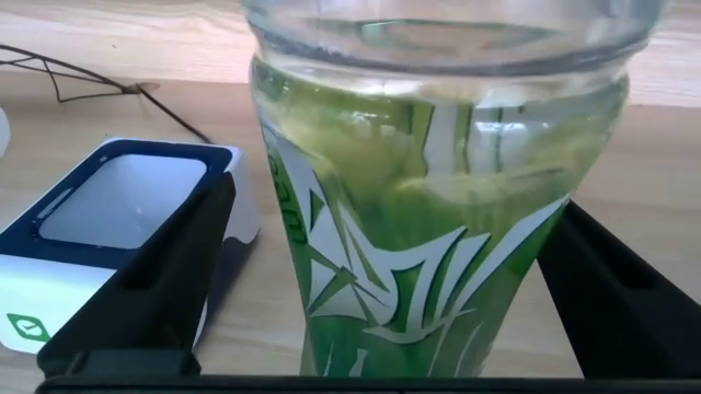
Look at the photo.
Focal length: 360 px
Which of these two is further from the camera: the surface at (x=162, y=292), the surface at (x=33, y=336)?

the surface at (x=33, y=336)

How far is the surface at (x=257, y=360) from where the picture was taken (mm)?

186 mm

Next, the distance between the surface at (x=164, y=23) and the surface at (x=257, y=360). Measure in mm.

477 mm

How far is the surface at (x=22, y=176) from where the picture was taken (mm)?

321 mm

Give me the range from the camera to the surface at (x=144, y=91). Measure in mm.

443 mm

Is it more than 380 mm from the camera to the surface at (x=507, y=336)?

no

distance camera the surface at (x=164, y=23)
Measure in mm.

479 mm

